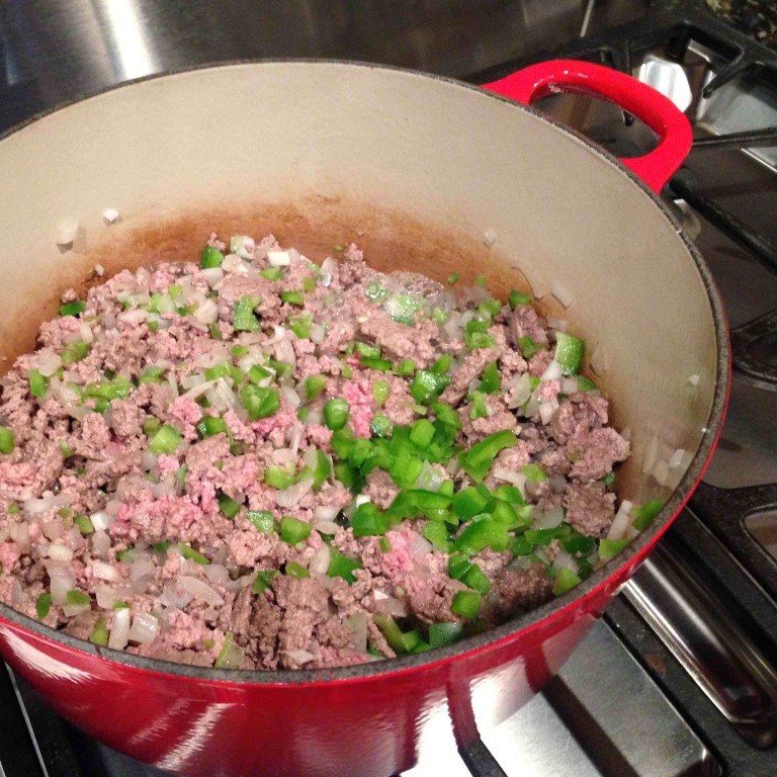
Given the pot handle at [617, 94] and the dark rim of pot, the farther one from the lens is the pot handle.
